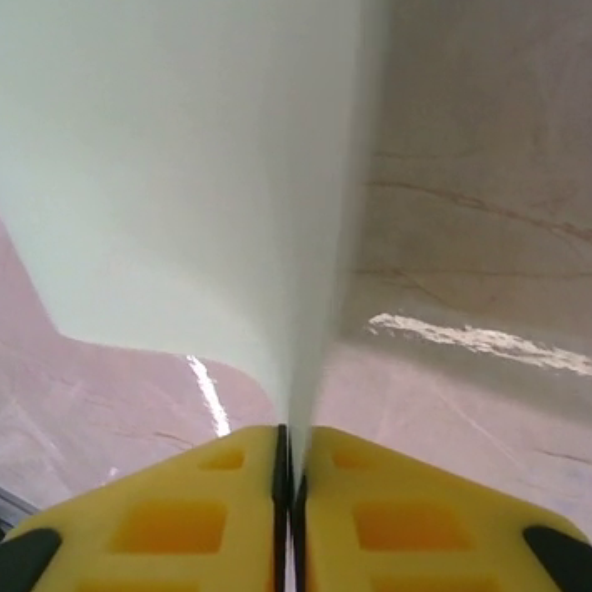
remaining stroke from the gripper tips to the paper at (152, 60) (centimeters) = 2.4
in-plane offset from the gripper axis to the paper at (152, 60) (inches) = left by 0.8 / up by 2.0
